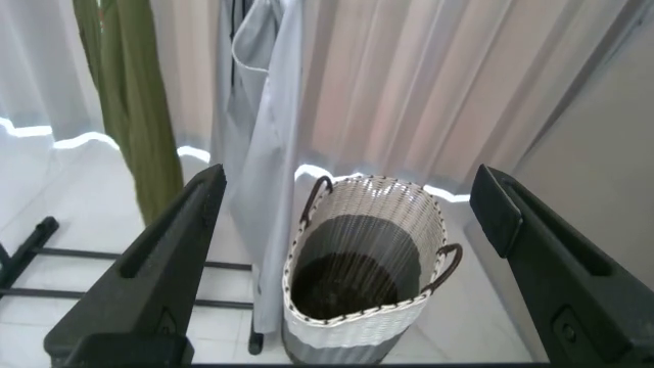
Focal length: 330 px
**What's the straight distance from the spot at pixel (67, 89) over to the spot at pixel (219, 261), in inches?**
39.0

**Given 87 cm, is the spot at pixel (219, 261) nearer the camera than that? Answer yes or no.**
no

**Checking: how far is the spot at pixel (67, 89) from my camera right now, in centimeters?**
135.0

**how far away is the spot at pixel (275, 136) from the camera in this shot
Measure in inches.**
20.4

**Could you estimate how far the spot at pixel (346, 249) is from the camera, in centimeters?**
108.1

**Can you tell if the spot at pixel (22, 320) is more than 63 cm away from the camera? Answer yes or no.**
yes

